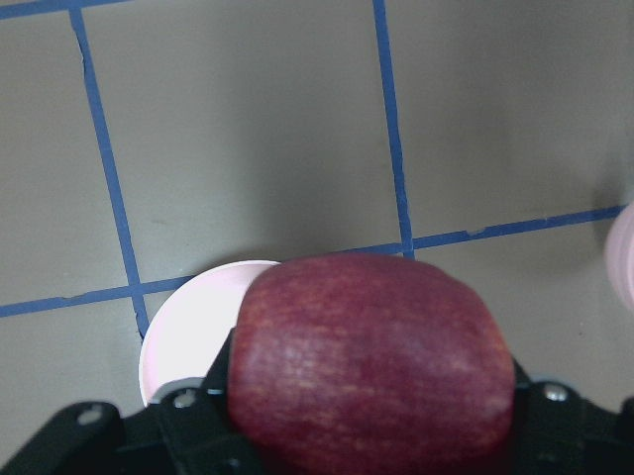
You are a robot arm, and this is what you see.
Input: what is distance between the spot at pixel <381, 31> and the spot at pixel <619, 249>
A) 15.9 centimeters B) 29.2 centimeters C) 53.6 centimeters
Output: B
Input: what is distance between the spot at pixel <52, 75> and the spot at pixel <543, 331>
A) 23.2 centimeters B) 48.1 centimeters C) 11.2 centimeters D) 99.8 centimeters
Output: B
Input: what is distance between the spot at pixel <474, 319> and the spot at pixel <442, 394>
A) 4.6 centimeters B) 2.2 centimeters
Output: B
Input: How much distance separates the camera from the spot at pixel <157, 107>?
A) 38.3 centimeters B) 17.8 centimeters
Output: A
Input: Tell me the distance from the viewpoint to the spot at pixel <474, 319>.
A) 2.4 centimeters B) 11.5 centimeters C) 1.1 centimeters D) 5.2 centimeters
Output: B
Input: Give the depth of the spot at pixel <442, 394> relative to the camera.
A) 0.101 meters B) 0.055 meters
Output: A
